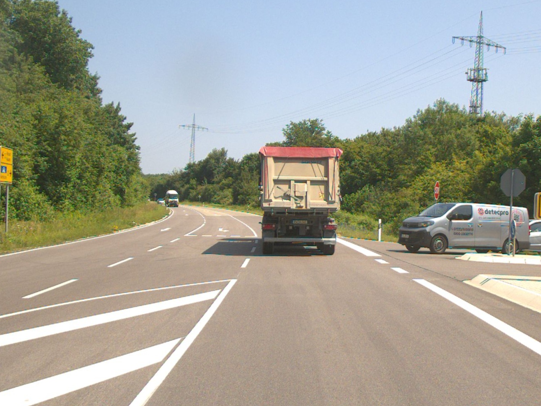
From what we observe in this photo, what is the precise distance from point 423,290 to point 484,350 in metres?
5.29

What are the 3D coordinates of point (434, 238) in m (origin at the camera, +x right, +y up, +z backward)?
(5.93, -1.21, -24.15)

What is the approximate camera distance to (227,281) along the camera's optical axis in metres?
14.2

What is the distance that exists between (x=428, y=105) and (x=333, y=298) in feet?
174

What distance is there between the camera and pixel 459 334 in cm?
822

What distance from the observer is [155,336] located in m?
8.21

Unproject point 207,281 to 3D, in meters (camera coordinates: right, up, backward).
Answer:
(-1.32, -1.57, -14.30)

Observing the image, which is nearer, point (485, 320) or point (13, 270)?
point (485, 320)

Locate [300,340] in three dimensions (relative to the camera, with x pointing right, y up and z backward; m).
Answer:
(0.35, -1.53, -7.92)

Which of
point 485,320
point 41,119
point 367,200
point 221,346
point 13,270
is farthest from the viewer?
point 367,200

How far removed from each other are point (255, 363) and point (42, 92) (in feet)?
150

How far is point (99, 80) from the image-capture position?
72.9 meters

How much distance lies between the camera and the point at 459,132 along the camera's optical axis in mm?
57344

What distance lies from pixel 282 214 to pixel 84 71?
158ft

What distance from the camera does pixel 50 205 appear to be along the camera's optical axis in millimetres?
44565

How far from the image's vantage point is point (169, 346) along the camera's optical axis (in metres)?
7.67

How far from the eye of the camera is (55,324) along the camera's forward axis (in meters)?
9.04

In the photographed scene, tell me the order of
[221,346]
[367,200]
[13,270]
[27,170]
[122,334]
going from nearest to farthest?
[221,346] < [122,334] < [13,270] < [27,170] < [367,200]

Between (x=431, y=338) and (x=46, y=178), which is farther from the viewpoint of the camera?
(x=46, y=178)

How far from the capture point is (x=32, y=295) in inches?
472

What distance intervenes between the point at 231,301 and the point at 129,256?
10947 mm

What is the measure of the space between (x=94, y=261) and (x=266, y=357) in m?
13.5

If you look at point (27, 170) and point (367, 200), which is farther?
point (367, 200)
